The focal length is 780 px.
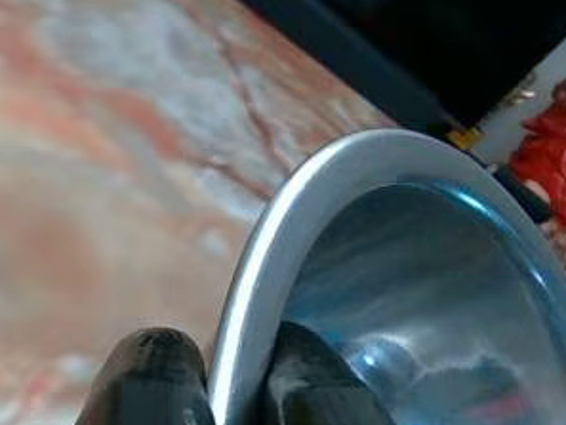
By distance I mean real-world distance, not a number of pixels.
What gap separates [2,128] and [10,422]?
165mm

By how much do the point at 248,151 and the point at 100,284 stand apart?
223mm

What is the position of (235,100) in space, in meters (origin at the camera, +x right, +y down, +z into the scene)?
(-0.036, -0.081, 0.574)

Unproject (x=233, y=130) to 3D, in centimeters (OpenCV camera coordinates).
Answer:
(-3.4, -5.4, 53.0)

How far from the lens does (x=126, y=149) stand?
0.413m

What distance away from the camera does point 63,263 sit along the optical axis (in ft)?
1.012

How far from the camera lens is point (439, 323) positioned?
6.64 inches

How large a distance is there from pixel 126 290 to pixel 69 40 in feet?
0.678

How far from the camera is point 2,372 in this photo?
245 millimetres

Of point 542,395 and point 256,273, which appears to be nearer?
point 256,273

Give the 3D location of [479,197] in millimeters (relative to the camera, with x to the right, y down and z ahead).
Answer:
(36, -2, 154)

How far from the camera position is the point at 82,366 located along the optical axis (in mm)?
273

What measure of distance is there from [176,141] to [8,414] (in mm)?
249

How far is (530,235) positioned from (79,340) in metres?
0.175

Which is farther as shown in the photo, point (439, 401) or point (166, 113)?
point (166, 113)

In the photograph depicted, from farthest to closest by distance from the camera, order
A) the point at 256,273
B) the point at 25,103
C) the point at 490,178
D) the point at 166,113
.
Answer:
the point at 166,113
the point at 25,103
the point at 490,178
the point at 256,273

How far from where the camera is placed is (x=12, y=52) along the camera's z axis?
410 mm

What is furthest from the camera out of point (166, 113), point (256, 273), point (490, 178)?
point (166, 113)

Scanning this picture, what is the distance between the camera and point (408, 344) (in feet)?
0.552

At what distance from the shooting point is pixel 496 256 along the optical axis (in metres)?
0.163

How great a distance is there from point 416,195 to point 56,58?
0.344 meters

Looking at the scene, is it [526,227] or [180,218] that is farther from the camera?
[180,218]

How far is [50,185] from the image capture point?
1.125 ft
